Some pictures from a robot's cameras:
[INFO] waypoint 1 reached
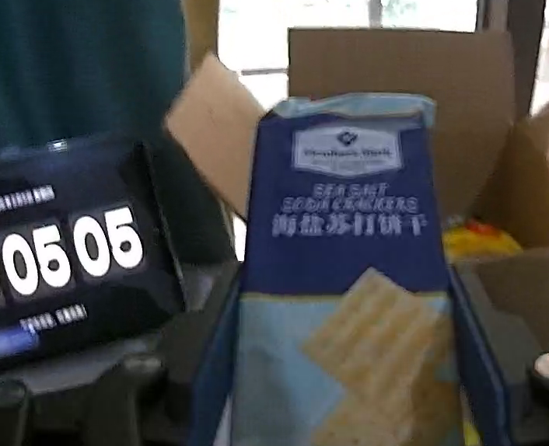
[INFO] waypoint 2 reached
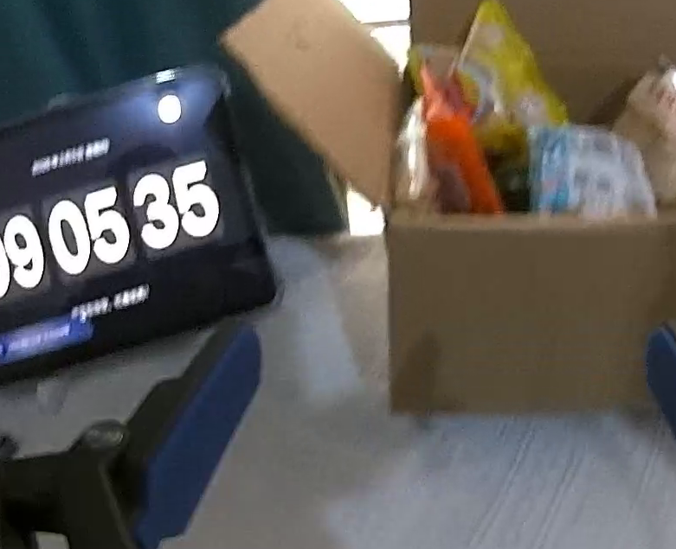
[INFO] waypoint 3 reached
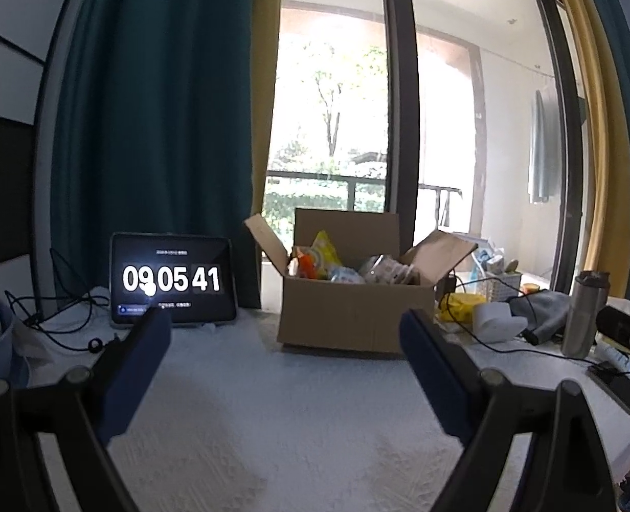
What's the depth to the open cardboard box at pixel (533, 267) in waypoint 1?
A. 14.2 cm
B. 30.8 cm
B
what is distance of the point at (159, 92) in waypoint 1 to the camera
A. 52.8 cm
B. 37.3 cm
B
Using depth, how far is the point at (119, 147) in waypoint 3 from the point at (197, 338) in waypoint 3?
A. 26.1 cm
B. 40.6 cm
B
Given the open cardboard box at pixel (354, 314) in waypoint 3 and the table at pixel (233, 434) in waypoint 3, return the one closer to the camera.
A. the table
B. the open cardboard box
A
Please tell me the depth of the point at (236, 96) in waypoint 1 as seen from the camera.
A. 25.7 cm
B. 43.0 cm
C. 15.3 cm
B
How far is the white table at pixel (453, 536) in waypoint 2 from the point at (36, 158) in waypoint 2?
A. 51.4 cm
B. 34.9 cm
B
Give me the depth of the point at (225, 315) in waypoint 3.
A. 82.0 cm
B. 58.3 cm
B
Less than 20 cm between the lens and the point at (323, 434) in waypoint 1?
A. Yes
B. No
A
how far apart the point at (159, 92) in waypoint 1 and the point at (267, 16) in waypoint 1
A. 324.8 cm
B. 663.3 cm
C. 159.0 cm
C
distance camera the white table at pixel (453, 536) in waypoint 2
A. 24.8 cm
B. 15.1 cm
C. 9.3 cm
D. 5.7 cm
A
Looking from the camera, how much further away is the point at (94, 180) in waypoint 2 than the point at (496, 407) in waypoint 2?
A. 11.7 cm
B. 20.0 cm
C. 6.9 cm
C
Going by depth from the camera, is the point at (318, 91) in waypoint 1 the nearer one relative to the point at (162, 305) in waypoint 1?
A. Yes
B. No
B
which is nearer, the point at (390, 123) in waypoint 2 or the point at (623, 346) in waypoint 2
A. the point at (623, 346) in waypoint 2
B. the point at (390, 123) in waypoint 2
A
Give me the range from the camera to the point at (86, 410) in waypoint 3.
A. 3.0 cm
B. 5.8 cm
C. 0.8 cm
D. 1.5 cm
B
